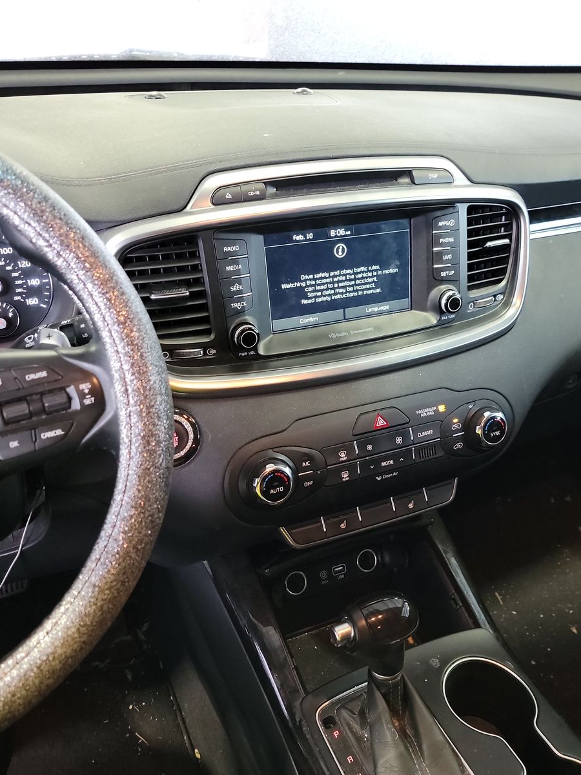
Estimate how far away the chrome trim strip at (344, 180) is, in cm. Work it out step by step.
Endpoints: (191, 195), (459, 169)
True size ≈ 24.7 cm
Size in pixels = √((459 - 191)² + (195 - 169)²) = 269 px
Focal length ≈ 720 px
Distance from the camera = focal length · true size / size in pixels = 720 · 24.7 / 269 = 66.1 cm
